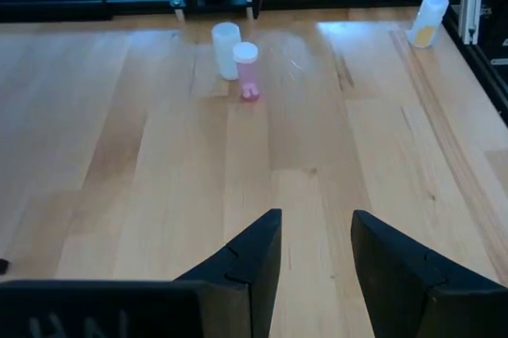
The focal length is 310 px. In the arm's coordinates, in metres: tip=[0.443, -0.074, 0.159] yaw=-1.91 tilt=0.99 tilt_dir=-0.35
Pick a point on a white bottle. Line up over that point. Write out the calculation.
White bottle: pixel (226, 31)
Where the gripper would land: (298, 317)
Gap right in the picture ≈ -0.083 m
Gap up in the picture ≈ 0.284 m
Picture right, in the arm's axes = (cos(yaw), sin(yaw)) = (cos(-1.91), sin(-1.91)) = (-0.333, -0.943)
Picture up, in the arm's axes = (-sin(yaw), cos(yaw)) = (0.943, -0.333)
Move = gap right × picture right + gap up × picture up = -0.083 × (-0.333, -0.943) + 0.284 × (0.943, -0.333) = (0.295, -0.016) m
Goal = tip + move = (0.443, -0.074) + (0.295, -0.016) = (0.738, -0.090) m
Distance to move = √(0.295² + (-0.016)²) = 0.295 m
Lined up to begin with (within 0.02 m)? 0.295 ≥ 0.02, so no
